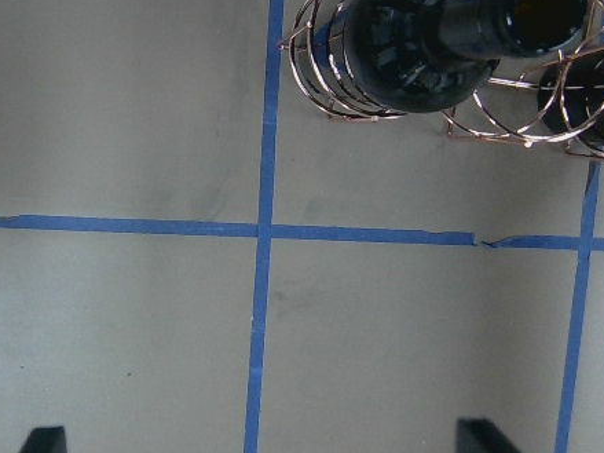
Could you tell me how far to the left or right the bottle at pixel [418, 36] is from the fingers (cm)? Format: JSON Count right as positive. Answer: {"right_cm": 7.5}
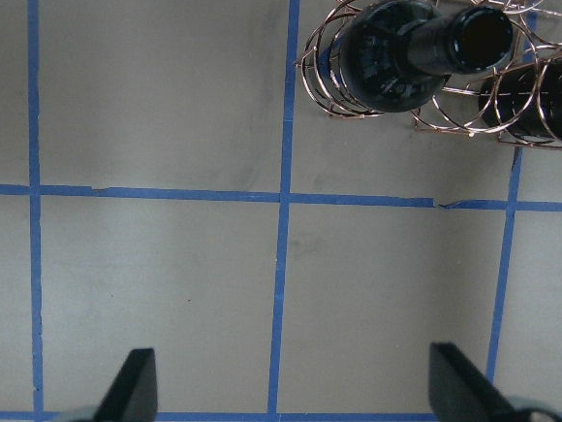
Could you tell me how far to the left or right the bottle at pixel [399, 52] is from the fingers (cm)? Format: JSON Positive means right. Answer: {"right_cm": 6.8}
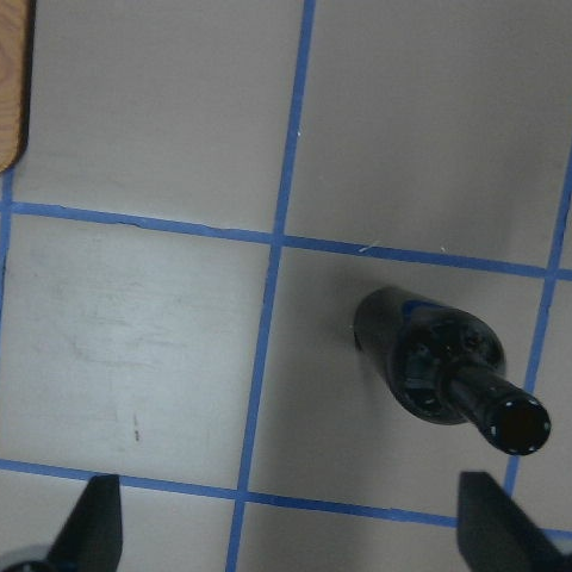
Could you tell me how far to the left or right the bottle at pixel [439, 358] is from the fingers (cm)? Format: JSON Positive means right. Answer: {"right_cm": 10.1}
